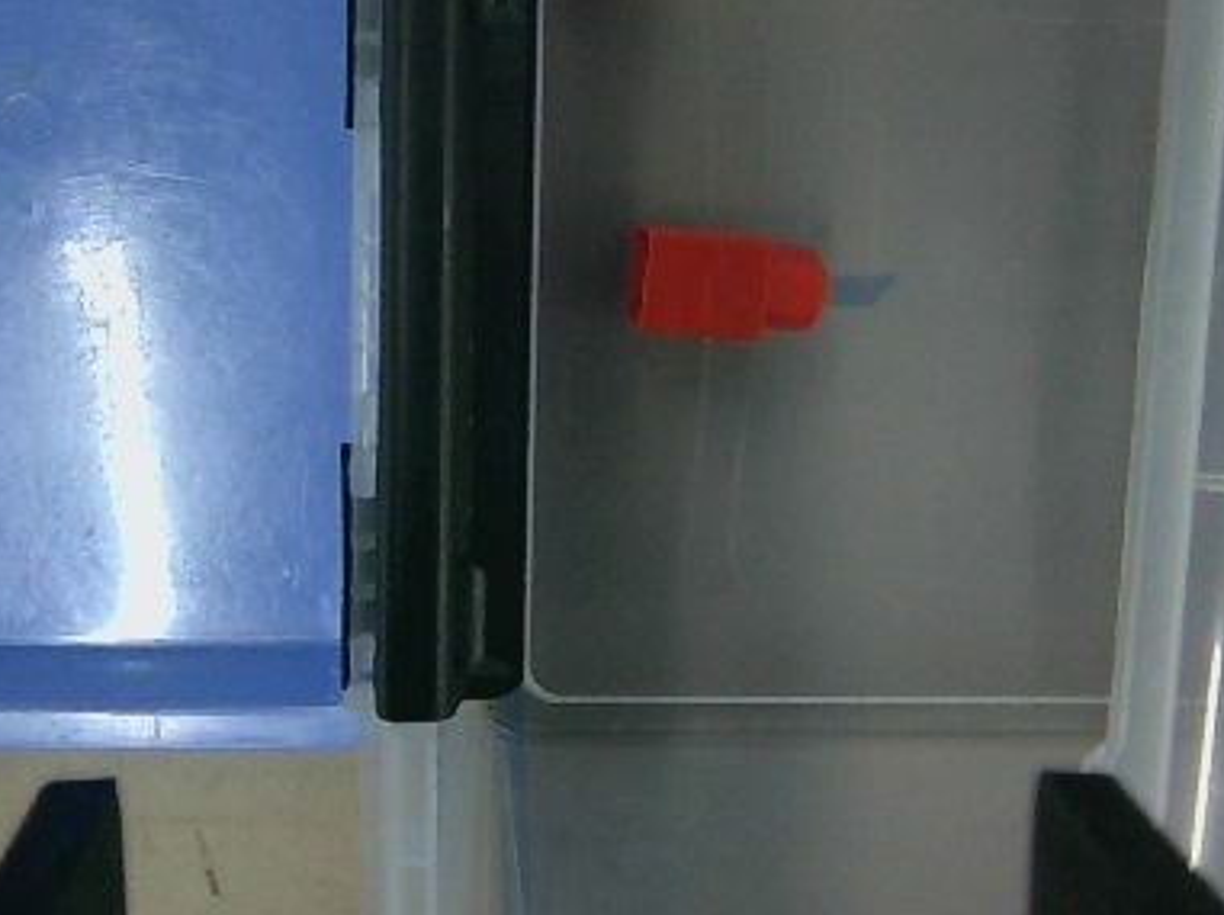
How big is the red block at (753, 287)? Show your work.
Physical size ~ 6.2 cm
Endpoints: (631, 278), (829, 293)
Size in the image = sqrt((829 - 631)**2 + (293 - 278)**2) = 199 px
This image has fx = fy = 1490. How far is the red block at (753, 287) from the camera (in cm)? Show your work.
Depth = focal length * physical size / size in the image = 1490 * 6.2 / 199 = 46.4 cm
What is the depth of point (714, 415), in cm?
48.6
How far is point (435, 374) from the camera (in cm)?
30.8
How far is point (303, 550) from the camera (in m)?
0.487
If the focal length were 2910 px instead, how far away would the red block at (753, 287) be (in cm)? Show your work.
Depth = focal length * physical size / size in the image = 2910 * 6.2 / 199 = 90.7 cm
